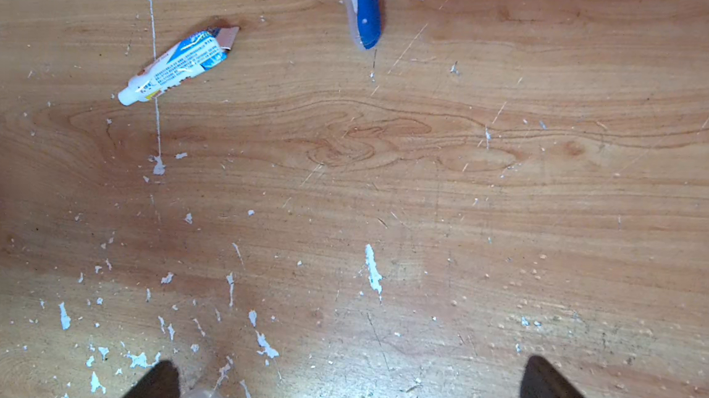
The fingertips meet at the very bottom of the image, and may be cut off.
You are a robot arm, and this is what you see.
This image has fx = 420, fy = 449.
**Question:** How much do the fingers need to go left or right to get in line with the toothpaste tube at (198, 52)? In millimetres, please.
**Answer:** It's 107 millimetres left.

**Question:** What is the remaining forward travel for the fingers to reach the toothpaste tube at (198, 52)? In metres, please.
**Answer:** 0.22 metres along the approach axis.

